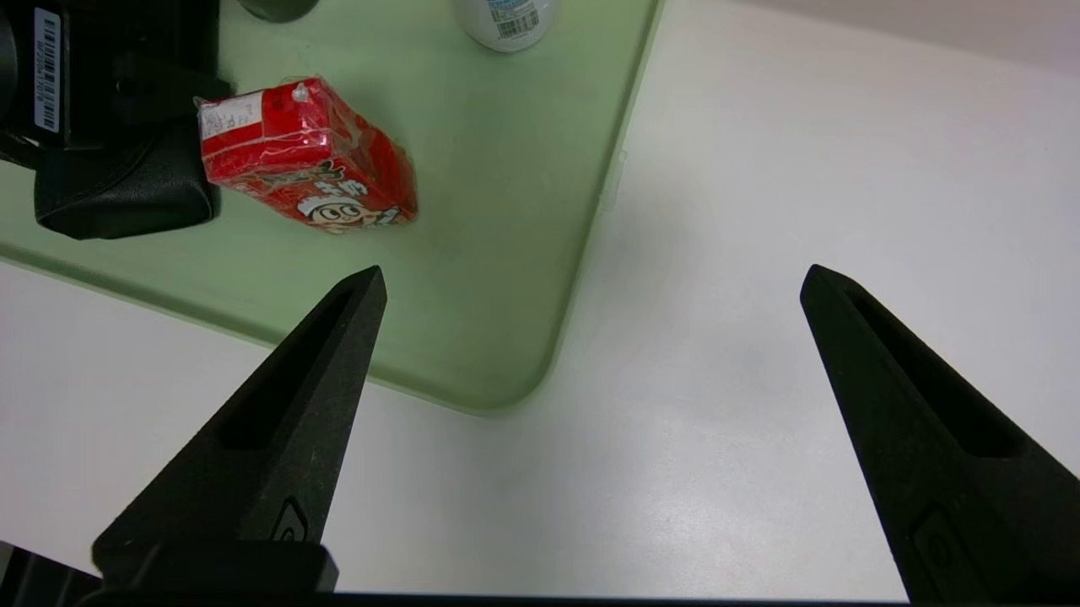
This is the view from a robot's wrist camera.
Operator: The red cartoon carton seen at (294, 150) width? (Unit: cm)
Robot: About 8 centimetres, judging by the image.
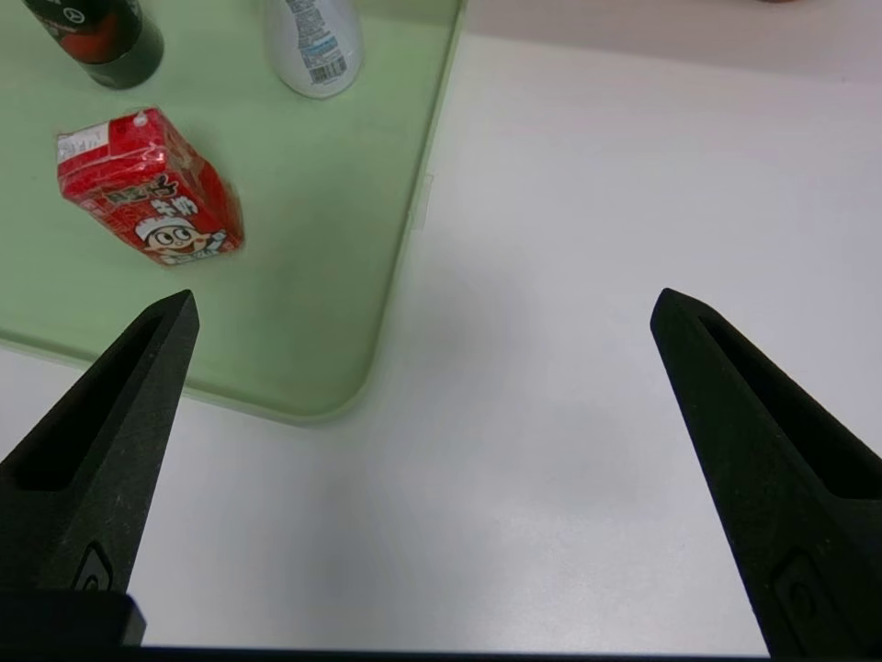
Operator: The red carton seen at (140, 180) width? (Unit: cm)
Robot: About 5 centimetres, judging by the image.
